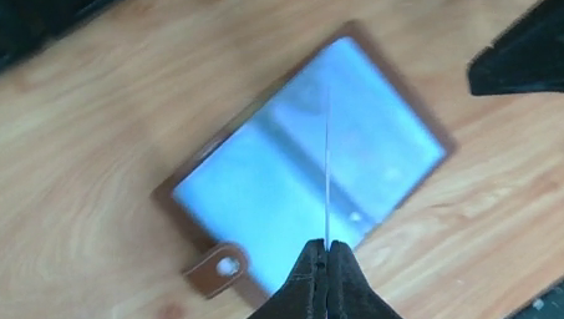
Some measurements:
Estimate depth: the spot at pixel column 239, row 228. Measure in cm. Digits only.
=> 29.6
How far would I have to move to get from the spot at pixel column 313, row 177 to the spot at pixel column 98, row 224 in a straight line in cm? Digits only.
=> 11.8
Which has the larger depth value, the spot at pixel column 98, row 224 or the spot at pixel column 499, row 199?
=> spot at pixel column 499, row 199
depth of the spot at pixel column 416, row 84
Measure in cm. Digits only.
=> 33.5
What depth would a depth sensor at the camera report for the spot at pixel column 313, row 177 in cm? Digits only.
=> 30.8
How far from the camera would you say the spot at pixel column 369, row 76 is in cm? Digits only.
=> 32.0
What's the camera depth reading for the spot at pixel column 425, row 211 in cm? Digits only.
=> 33.0
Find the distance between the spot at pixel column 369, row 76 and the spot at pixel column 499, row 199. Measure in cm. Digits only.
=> 12.0
